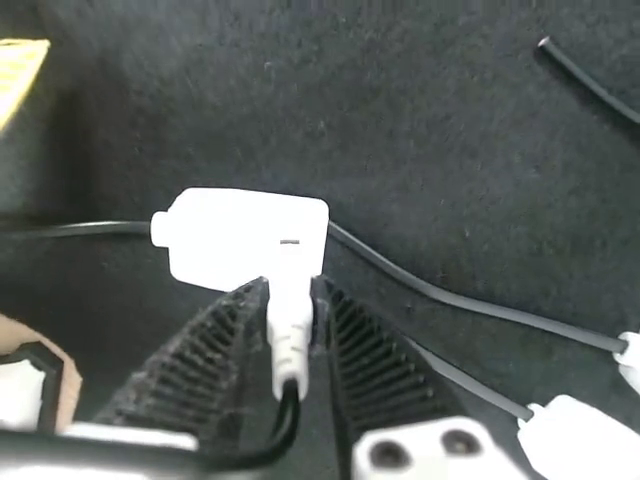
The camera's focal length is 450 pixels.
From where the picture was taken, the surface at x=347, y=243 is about 14.9 centimetres away.
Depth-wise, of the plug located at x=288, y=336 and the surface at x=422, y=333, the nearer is the plug located at x=288, y=336.
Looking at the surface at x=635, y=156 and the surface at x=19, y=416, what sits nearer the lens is the surface at x=635, y=156.
